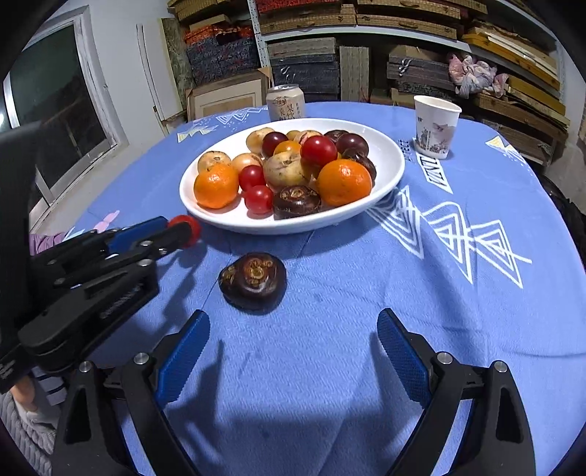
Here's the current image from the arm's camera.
Tell me the distance from the viewpoint to the surface at [342, 301]. (in m) -> ~0.151 metres
Depth to the surface at [331, 421], please. (in m) -> ~0.100 metres
Is it the case that the surface at [120, 171] is closer to the camera than the surface at [410, 199]? Write 1 for yes and 0 for no. -> 0
Please determine how far apart the surface at [125, 287] and the surface at [331, 421] are. (in m) -> ~0.127 metres
Please tell me the depth of the surface at [125, 287] as seen from the camera. (in m) -> ~0.077 metres
